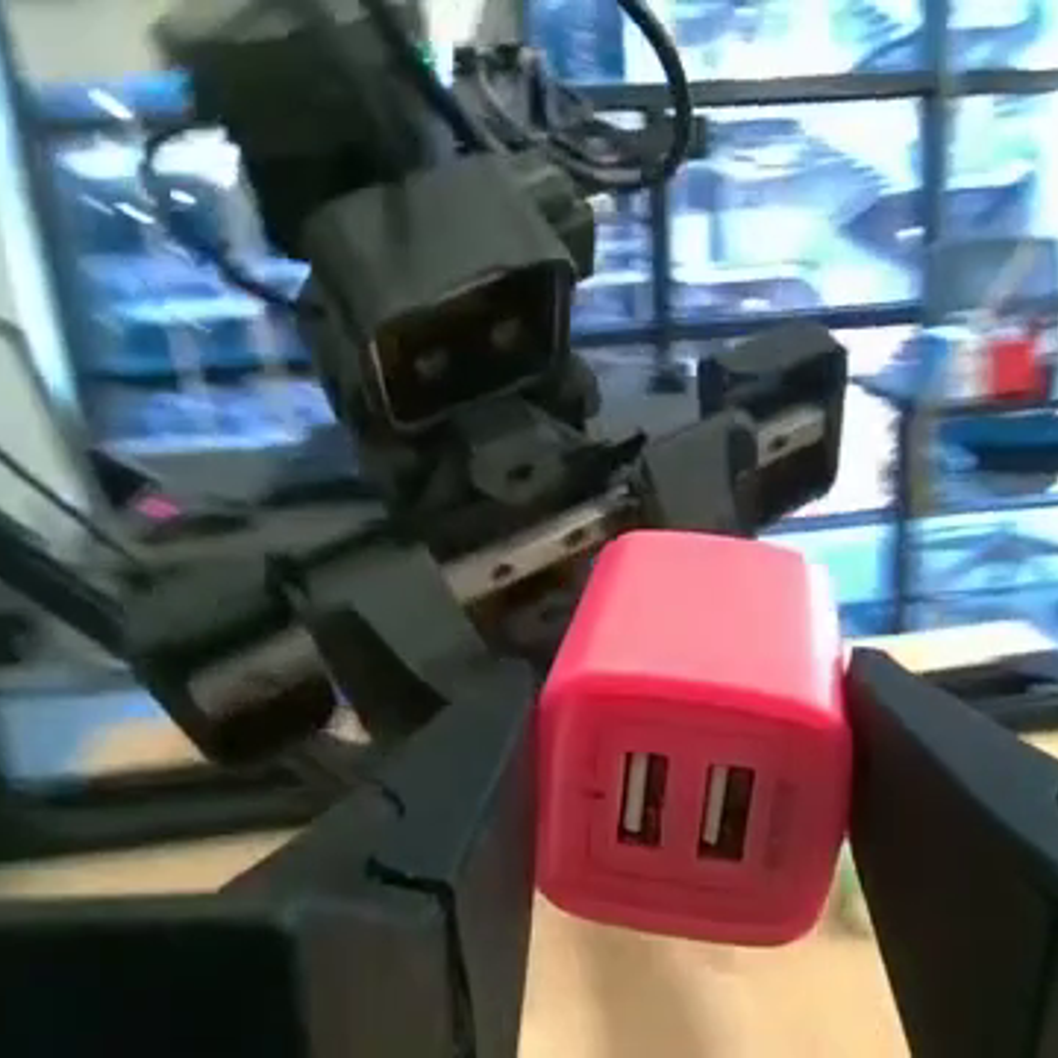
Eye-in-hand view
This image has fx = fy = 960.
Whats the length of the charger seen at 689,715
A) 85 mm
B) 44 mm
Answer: B
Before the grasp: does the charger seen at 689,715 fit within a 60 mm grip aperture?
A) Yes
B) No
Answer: A
